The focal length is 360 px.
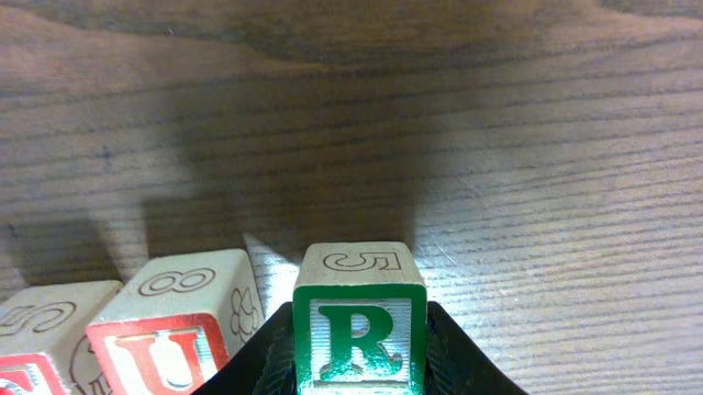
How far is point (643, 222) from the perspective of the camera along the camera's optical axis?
4.36 inches

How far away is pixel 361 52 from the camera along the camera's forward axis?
90 mm

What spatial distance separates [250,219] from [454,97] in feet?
0.218

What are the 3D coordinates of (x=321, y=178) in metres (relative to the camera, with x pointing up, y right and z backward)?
(0.005, -0.009, -0.101)

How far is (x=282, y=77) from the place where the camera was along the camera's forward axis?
3.58 inches

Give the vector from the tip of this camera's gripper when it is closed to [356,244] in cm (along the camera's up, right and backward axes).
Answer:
(2.0, 0.2, -1.0)

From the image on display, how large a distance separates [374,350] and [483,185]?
5.6 cm

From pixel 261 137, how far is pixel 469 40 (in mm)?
59

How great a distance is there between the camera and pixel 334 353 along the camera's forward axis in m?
0.078

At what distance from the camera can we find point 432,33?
3.51 inches

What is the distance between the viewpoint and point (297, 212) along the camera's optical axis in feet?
0.341

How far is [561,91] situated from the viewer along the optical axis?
96mm

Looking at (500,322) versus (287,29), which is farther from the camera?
(500,322)

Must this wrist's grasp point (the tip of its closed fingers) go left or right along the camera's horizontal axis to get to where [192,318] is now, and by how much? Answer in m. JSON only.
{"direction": "left", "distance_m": 0.035}

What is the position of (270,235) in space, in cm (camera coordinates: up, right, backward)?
(-1.1, -2.5, -10.6)

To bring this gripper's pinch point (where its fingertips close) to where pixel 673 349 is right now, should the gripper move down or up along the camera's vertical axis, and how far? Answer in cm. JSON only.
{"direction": "down", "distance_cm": 2.2}

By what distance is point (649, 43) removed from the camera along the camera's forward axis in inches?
3.64

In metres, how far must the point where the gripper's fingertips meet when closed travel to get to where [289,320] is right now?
0.019

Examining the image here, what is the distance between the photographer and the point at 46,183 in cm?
9.7

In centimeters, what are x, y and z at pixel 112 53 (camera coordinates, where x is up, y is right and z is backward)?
(3.6, -5.9, -8.7)

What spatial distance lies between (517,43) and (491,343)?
0.097m

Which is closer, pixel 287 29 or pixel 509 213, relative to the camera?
pixel 287 29

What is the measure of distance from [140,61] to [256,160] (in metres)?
0.037

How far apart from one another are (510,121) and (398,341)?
65 millimetres

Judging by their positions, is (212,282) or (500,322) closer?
(212,282)
